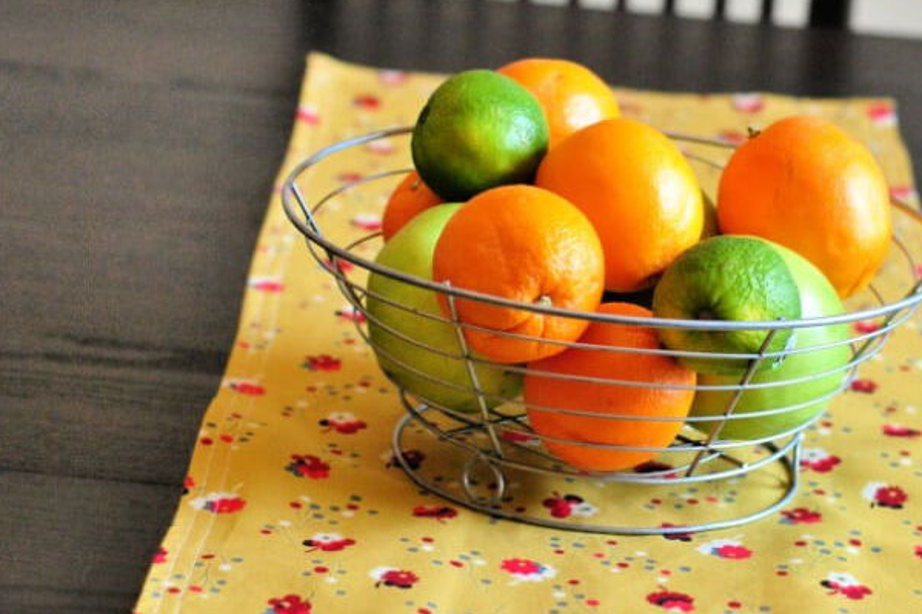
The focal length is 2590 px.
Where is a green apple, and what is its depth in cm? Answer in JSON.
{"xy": [425, 331], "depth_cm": 110.4}
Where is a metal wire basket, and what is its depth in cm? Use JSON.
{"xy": [499, 419], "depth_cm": 111.8}
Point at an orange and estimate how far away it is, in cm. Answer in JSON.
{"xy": [810, 199], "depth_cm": 112.2}
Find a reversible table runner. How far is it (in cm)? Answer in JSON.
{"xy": [493, 587], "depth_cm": 107.3}
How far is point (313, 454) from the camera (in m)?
1.17
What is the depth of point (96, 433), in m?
1.17
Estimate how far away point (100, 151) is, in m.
1.52
